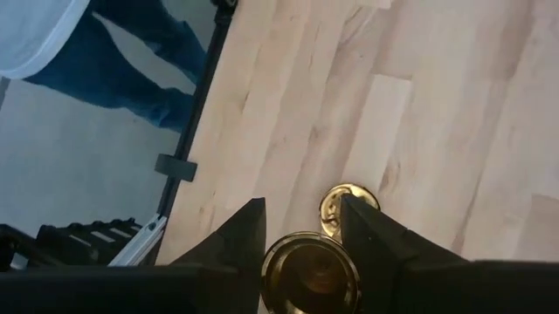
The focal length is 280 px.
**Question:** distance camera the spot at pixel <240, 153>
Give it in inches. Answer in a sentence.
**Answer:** Along the camera's viewing axis, the spot at pixel <240, 153> is 14.2 in out.

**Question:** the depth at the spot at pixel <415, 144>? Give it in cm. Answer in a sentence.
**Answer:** The spot at pixel <415, 144> has a depth from the camera of 31.0 cm.

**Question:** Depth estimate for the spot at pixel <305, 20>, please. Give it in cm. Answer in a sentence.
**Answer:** The spot at pixel <305, 20> appears at a camera distance of 35.5 cm.

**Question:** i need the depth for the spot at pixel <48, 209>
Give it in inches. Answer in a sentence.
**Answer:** The range from the camera to the spot at pixel <48, 209> is 54.1 in.

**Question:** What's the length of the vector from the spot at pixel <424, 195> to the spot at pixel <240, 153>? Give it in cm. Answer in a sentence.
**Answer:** Measured in 3D, the distance from the spot at pixel <424, 195> to the spot at pixel <240, 153> is 21.9 cm.

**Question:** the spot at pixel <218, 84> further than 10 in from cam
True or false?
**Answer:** True.

